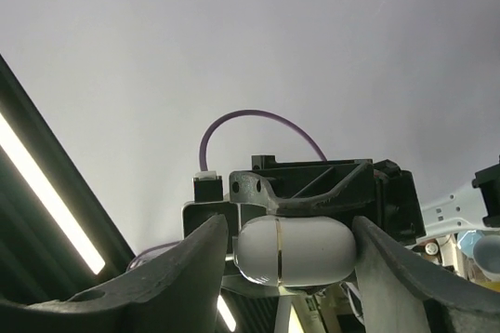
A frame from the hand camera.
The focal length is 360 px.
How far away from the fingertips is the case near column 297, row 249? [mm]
25 mm
